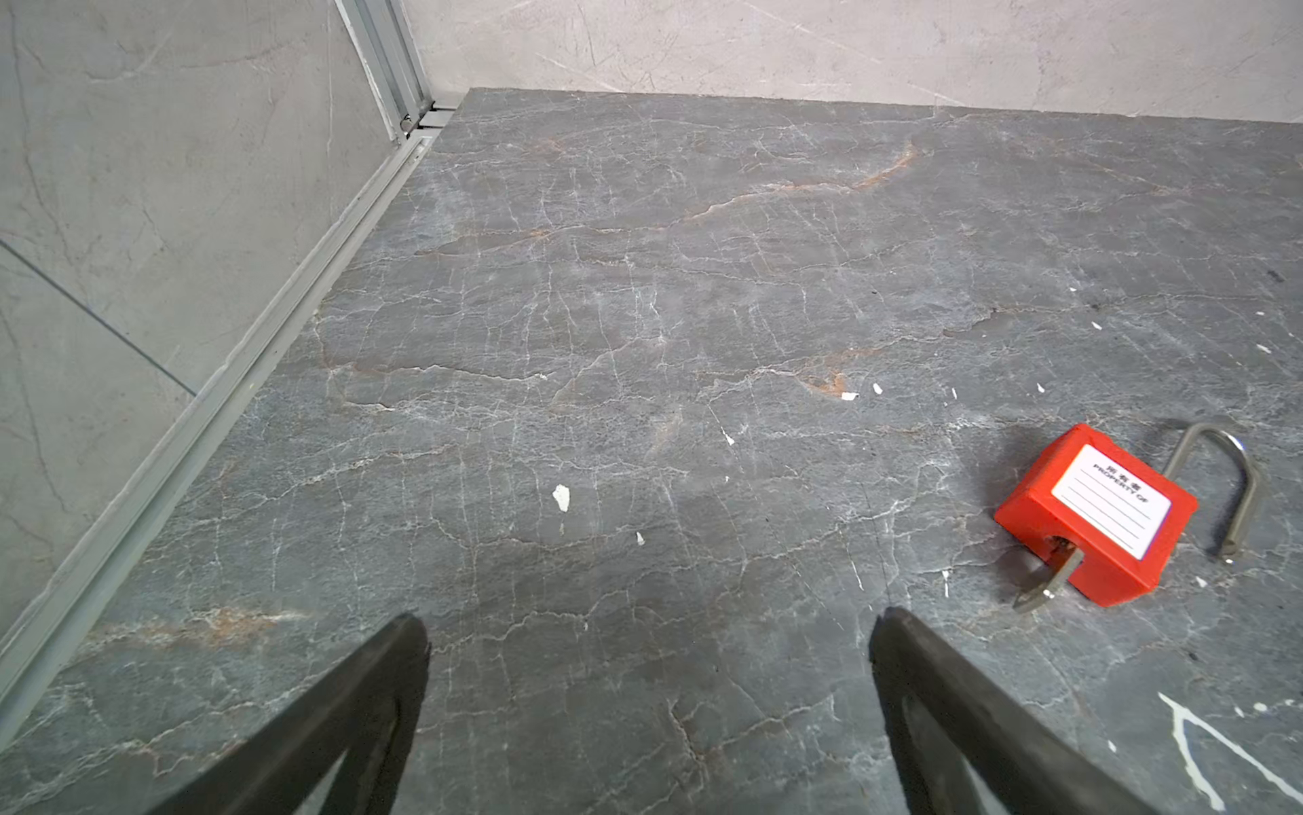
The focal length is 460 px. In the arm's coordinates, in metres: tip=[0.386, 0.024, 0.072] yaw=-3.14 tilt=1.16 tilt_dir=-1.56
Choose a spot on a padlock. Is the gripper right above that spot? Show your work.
Padlock: pixel (1092, 511)
Going straight down, the gripper lands at: (649, 697)
Error right in the image ~ 0.147 m
Error up in the image ~ 0.044 m
Image right, in the arm's axes = (cos(yaw), sin(yaw)) = (cos(-3.14), sin(-3.14)) = (-1.000, -0.002)
Image up, in the arm's axes = (-sin(yaw), cos(yaw)) = (0.002, -1.000)
Move = error right * image right + error up * image up = 0.147 * (-1.000, -0.002) + 0.044 * (0.002, -1.000) = (-0.147, -0.044) m
Goal = tip + move = (0.386, 0.024) + (-0.147, -0.044) = (0.239, -0.020) m
Length of the move = sqrt((-0.147)**2 + (-0.044)**2) = 0.153 m
Lined up (within 0.02 m)? 0.153 >= 0.02, so no
